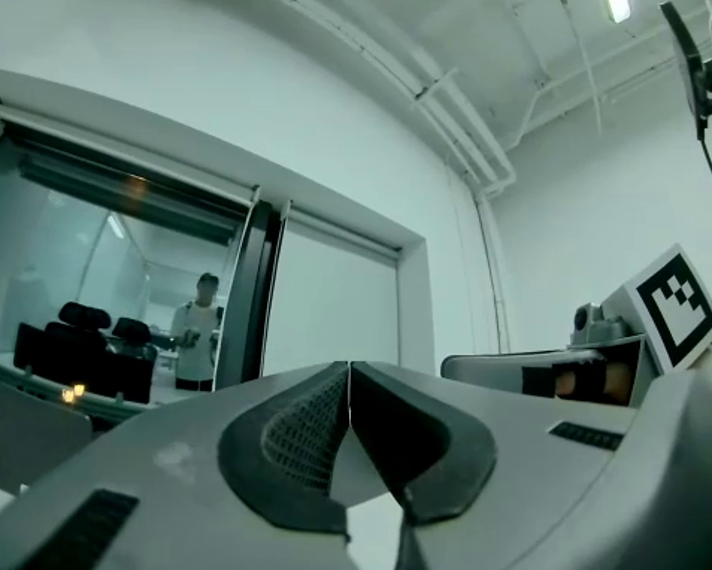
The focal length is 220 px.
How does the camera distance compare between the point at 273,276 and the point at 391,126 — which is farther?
the point at 391,126

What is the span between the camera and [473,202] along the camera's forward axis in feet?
6.679

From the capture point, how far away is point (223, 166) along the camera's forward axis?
655 mm

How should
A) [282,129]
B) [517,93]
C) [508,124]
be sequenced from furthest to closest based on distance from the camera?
[508,124]
[517,93]
[282,129]

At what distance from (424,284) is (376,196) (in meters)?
0.501

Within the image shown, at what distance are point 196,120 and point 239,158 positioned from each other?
19.4cm

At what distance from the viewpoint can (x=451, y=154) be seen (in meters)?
1.775

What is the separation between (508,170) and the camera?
1800 millimetres

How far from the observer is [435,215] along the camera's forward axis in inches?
52.95

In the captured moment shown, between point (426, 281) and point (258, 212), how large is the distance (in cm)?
85.5

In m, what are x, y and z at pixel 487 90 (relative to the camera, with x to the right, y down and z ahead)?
(1.284, -1.780, 1.496)

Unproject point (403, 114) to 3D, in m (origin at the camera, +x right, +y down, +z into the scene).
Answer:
(0.395, -1.325, 1.453)

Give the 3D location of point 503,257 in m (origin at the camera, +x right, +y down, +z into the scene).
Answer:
(1.368, -0.222, 1.889)

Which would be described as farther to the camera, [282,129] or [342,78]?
[342,78]

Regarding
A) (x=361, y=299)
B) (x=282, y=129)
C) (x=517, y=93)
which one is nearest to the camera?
(x=282, y=129)

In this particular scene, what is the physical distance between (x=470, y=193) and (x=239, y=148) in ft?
7.208

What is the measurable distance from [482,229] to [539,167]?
2.888 ft

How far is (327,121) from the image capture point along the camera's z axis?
90.0 centimetres

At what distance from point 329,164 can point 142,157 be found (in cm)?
70.0

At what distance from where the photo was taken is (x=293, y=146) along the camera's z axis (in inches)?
28.78

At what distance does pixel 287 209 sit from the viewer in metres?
0.861

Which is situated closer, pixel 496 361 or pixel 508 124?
pixel 496 361

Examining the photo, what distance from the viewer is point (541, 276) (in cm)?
164.0
